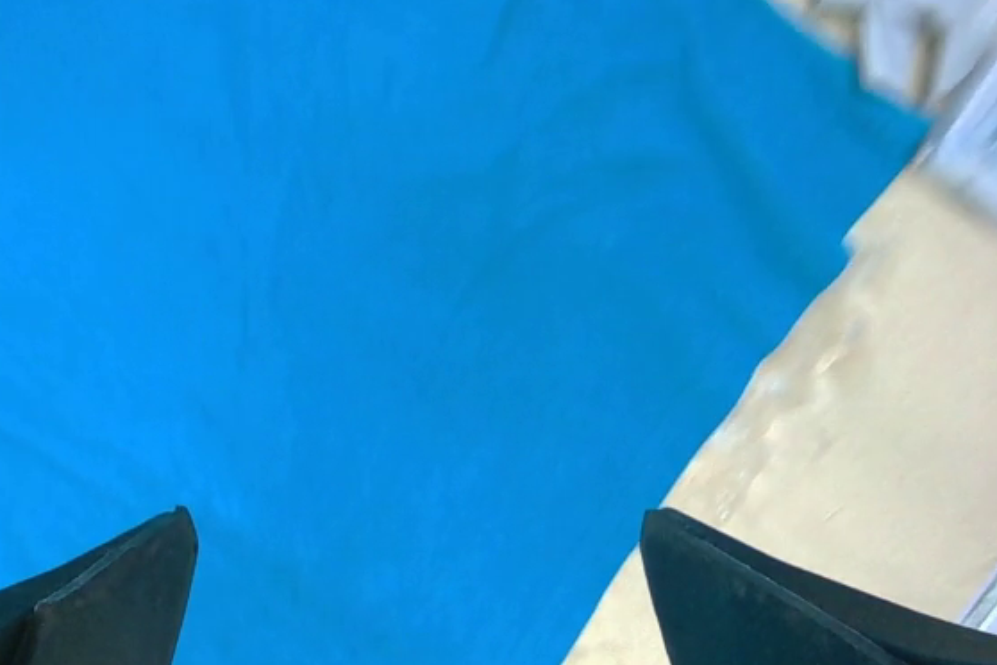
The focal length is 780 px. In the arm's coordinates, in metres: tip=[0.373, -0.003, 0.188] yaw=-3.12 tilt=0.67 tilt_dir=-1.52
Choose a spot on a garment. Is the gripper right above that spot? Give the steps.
Garment: at (292, 211)
Going straight down, the gripper lands at: (427, 388)
Offset right in the picture ≈ -0.055 m
Offset up in the picture ≈ 0.073 m
Picture right, in the arm's axes = (cos(yaw), sin(yaw)) = (cos(-3.12), sin(-3.12)) = (-1.000, -0.022)
Picture up, in the arm's axes = (-sin(yaw), cos(yaw)) = (0.022, -1.000)
Move = offset right * picture right + offset up * picture up = -0.055 * (-1.000, -0.022) + 0.073 * (0.022, -1.000) = (0.057, -0.072) m
New position = tip + move = (0.373, -0.003) + (0.057, -0.072) = (0.430, -0.075) m
Distance to move = sqrt(0.057^2 + (-0.072)^2) = 0.092 m
Lined up (within 0.02 m)? 0.092 >= 0.02, so no
